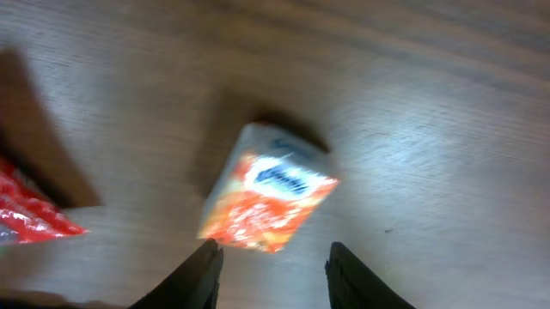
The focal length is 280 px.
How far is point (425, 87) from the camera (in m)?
0.133
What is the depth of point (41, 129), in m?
0.151
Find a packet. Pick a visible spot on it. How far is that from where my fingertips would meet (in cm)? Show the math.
Where the fingertips would meet: at (271, 255), depth ≈ 9.5 cm
Packet: at (278, 181), depth ≈ 13.2 cm
Ahead = object depth − fingertip depth = 13.2 − 9.5 = 3.7 cm
Right of the fingertips ≈ 0.3 cm
Down from the fingertips ≈ -2.2 cm
Total distance = √(ahead² + right² + down²) = √(3.7² + 0.3² + (-2.2)²) = 4.3 cm
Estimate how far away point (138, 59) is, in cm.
12.6
